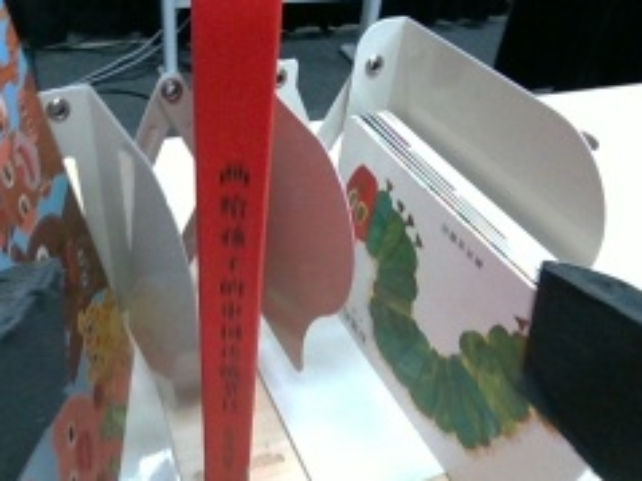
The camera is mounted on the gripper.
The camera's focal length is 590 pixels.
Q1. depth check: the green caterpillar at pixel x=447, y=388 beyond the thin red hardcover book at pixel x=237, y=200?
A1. Yes

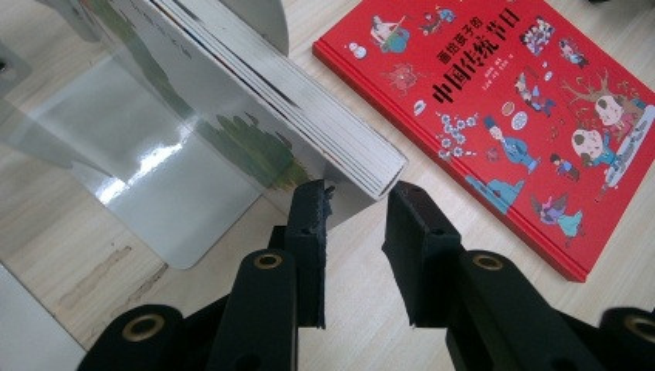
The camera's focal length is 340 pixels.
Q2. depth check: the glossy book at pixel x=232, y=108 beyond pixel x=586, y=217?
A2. No

